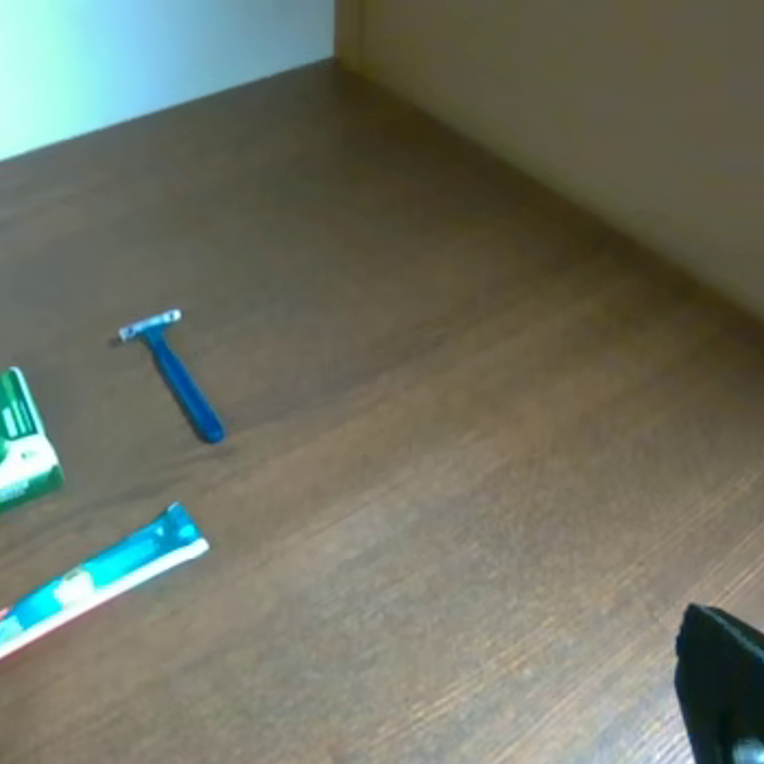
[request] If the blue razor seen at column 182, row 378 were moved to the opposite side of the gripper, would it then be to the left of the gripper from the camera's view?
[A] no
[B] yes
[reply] A
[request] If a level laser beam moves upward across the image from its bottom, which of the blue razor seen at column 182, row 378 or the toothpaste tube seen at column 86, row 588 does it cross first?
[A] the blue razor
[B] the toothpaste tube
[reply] B
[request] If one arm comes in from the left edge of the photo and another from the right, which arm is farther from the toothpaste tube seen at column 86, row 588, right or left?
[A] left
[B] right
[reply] B
